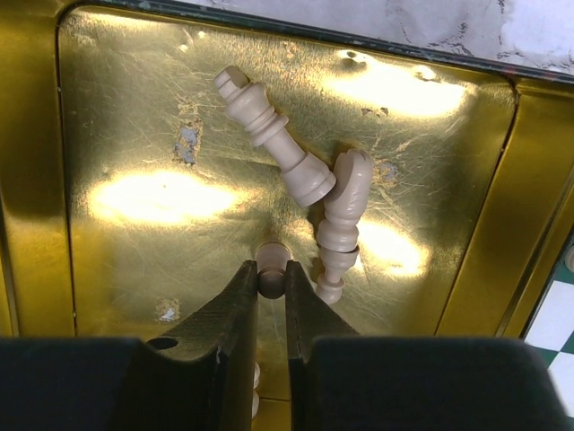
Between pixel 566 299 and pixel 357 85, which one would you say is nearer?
pixel 357 85

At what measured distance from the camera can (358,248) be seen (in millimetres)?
155

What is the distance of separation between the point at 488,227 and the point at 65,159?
0.169 m

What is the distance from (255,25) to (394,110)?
71mm

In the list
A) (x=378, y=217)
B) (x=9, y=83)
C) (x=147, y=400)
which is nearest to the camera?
(x=147, y=400)

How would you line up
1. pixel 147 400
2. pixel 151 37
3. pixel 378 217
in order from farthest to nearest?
1. pixel 378 217
2. pixel 151 37
3. pixel 147 400

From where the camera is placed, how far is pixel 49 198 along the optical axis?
0.144 meters

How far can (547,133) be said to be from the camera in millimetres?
128

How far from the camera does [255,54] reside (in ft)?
0.458

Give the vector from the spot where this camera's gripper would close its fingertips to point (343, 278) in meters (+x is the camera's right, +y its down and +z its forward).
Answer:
(0.031, 0.008, 0.025)

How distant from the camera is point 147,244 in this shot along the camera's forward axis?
0.545ft

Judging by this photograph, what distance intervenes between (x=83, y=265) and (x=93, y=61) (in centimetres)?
8.4

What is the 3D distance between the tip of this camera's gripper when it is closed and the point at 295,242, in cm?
2.2

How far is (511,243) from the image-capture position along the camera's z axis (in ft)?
0.448

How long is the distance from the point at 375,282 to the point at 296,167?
0.070 metres

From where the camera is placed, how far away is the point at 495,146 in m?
0.152

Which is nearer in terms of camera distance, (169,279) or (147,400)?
(147,400)

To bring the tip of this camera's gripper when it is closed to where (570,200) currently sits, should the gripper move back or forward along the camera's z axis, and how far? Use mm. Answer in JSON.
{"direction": "back", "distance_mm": 37}

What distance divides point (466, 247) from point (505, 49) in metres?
0.079

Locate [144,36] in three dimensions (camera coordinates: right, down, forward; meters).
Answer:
(-0.050, -0.063, 0.137)

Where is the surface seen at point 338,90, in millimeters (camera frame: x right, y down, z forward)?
(19, -46, 144)

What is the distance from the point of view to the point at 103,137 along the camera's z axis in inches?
5.88

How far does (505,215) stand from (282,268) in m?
0.087

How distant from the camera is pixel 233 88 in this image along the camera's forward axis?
5.11 inches

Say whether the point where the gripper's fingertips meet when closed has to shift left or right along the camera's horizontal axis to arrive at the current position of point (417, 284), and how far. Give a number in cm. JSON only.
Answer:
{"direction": "right", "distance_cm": 6.5}

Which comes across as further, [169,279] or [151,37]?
[169,279]

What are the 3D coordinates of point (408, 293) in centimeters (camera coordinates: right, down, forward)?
(5.6, 3.6, 17.7)
